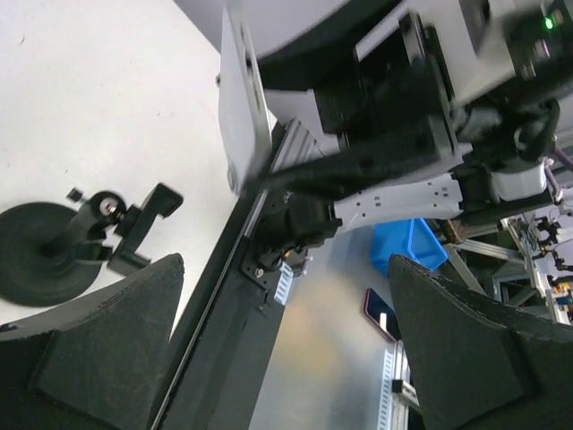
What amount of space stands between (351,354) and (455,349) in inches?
26.73

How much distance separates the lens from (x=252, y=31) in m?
0.661

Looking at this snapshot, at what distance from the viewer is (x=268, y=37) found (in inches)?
26.09

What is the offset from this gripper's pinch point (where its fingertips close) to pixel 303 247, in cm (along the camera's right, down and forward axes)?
(2.5, 2.5, 39.6)

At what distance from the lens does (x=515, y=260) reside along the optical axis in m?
2.828

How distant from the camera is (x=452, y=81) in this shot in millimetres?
198

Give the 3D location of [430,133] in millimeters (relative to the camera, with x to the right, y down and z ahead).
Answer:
(76, -47, 188)

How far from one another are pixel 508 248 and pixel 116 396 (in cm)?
338.0

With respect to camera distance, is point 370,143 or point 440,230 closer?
point 370,143

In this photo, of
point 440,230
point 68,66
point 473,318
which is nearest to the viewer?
point 473,318

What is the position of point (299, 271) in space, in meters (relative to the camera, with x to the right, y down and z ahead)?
(0.019, 0.095, 0.656)

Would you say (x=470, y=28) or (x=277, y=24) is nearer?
(x=470, y=28)

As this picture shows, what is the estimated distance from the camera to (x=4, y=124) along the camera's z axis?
374mm

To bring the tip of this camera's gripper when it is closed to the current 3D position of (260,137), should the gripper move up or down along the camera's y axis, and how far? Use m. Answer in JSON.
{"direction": "up", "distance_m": 0.057}

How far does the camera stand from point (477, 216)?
0.517 metres

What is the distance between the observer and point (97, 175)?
1.418 feet

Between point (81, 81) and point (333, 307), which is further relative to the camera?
point (333, 307)

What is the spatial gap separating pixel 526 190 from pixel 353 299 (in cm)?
42.3

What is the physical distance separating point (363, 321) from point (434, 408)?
71.1cm

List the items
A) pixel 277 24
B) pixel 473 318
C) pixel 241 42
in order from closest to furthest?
1. pixel 473 318
2. pixel 241 42
3. pixel 277 24

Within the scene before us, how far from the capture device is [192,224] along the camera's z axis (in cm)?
51.6

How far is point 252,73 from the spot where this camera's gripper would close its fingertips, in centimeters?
8.6

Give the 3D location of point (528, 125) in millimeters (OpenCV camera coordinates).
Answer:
(191, -76, 277)

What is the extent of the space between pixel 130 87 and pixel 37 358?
521mm

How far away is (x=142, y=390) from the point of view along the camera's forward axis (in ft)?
0.345

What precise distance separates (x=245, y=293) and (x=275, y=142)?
0.331 meters

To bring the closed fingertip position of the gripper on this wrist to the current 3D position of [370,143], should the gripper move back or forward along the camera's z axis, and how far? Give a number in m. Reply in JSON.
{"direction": "forward", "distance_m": 0.058}
